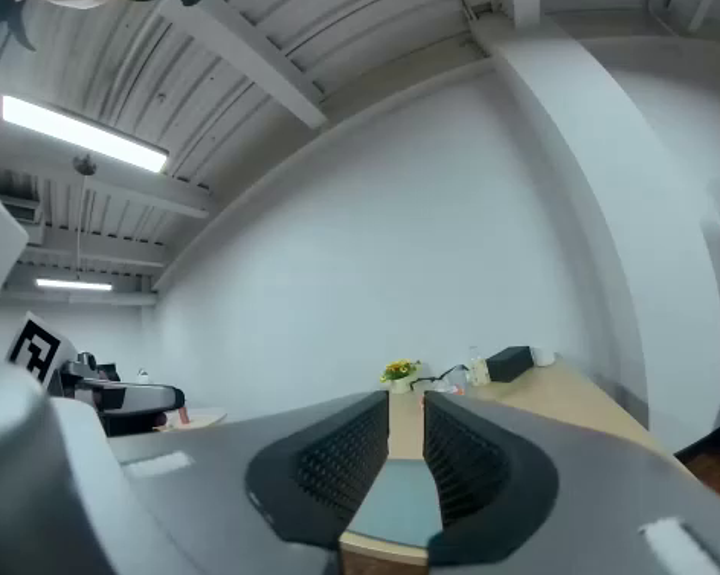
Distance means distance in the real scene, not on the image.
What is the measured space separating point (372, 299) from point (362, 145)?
1.115 metres

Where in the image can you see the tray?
(392,496)

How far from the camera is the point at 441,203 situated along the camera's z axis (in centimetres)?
121.6

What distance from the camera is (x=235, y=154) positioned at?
2113 millimetres

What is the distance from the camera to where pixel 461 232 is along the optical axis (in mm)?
1153

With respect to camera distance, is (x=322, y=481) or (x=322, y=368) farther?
(x=322, y=368)

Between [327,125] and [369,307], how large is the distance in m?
1.416

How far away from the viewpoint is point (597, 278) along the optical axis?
765mm

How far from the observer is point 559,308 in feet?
2.848

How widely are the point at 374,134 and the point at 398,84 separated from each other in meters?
0.413

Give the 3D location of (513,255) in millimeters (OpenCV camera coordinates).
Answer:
(779, -166, 1004)

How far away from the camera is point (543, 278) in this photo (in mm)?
916

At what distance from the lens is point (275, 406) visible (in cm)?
182.4

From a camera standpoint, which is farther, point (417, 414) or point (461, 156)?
point (461, 156)

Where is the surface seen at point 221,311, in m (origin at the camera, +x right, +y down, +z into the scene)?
(-1.438, 0.252, 2.309)

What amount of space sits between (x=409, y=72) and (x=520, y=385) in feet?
6.685

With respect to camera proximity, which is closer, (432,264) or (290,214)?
(432,264)

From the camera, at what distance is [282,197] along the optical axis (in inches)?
75.33
